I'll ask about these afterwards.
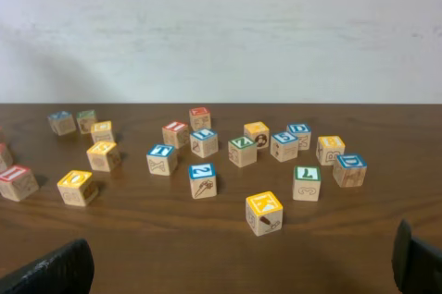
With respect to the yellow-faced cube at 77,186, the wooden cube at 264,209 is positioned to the right in the frame.
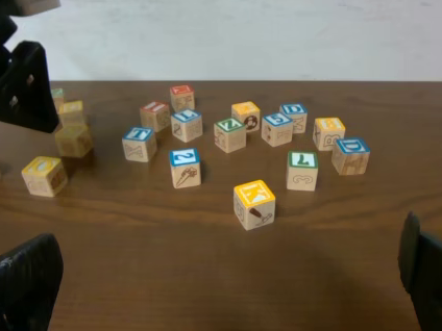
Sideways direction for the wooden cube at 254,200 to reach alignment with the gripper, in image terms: left.
